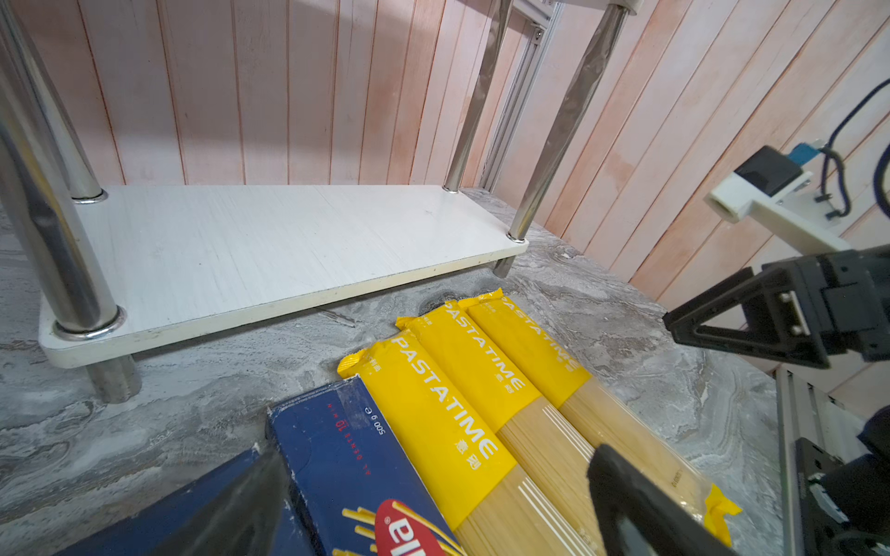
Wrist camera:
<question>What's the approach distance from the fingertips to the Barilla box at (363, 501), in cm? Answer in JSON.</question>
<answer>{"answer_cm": 4.6}</answer>
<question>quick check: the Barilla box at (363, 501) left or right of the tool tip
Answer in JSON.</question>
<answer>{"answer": "left"}</answer>
